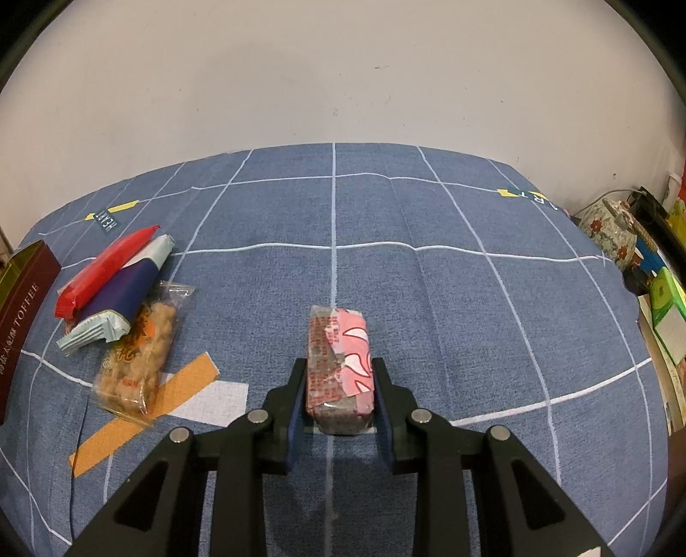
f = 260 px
Tell me the width of the pink packet located at column 339, row 360 in the real world. -> Probably around 0.025 meters.
Give me the depth of the pink packet located at column 339, row 360. -> About 0.101 meters from the camera.
